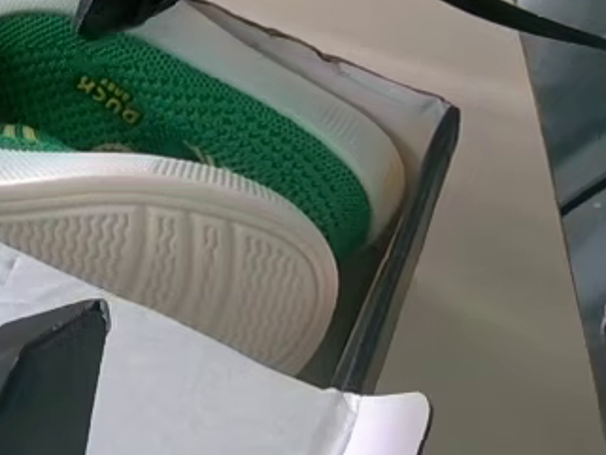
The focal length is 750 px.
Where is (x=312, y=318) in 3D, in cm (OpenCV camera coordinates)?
(0.2, 2.4, 19.4)

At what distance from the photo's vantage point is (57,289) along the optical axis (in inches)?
5.97

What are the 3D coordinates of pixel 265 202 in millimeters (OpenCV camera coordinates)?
(-9, -6, 188)

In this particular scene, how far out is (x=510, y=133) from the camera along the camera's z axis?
35.6 centimetres

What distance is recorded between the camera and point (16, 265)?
0.153m

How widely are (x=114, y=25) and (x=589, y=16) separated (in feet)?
1.997

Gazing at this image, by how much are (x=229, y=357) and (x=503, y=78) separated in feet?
0.931

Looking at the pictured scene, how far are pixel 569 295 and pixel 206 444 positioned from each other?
19.7cm

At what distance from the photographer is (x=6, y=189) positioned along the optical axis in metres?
0.172

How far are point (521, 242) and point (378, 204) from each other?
10.5 centimetres

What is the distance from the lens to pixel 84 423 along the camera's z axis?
9.1cm

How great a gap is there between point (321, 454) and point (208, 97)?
0.397 feet

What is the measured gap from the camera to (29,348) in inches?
3.01

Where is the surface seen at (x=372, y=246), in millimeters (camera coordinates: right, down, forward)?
(21, 6, 229)

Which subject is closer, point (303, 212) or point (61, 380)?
point (61, 380)

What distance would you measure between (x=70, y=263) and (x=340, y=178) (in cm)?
8.3

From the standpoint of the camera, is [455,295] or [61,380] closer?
[61,380]

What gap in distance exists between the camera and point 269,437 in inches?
5.46

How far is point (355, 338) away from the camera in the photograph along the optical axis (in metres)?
0.181

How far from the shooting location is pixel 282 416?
14.4cm
